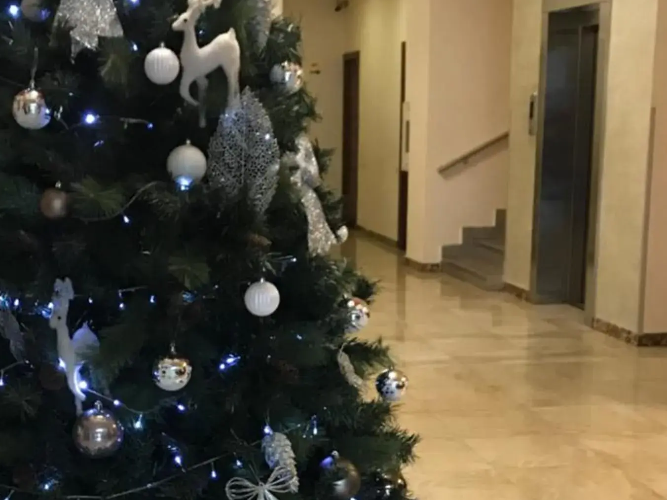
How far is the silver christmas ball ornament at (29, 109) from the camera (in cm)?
202.3
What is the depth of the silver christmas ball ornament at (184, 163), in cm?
205.1
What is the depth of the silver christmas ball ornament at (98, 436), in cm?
206.1
